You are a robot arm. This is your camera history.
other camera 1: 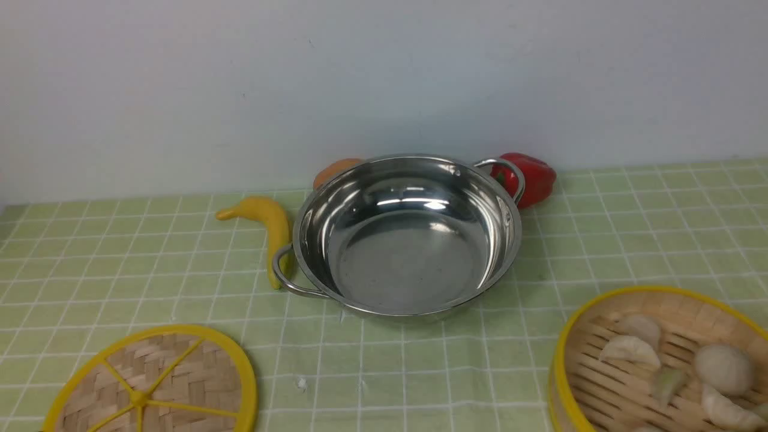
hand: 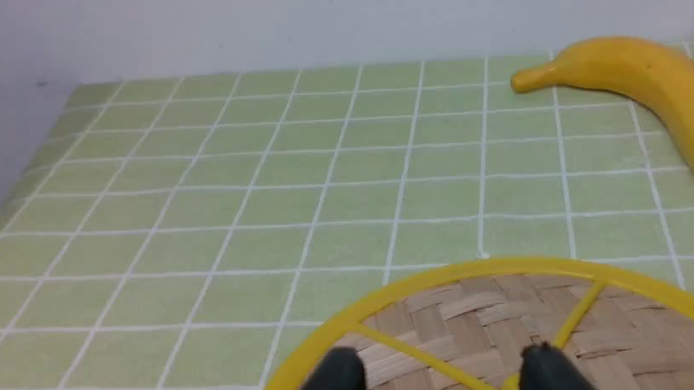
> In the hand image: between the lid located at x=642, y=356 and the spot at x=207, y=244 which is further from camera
The spot at x=207, y=244
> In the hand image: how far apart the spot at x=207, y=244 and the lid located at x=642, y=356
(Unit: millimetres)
240 millimeters
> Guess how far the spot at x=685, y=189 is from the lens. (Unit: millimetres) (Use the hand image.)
391 millimeters
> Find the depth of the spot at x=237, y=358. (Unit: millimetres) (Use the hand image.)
355 millimeters
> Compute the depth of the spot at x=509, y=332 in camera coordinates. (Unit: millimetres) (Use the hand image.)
310 millimeters
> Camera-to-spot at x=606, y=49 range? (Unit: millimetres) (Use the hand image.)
477 millimeters
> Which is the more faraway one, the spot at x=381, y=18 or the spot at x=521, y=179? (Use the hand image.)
The spot at x=381, y=18
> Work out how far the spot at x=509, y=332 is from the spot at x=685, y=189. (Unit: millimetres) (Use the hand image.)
151 millimeters
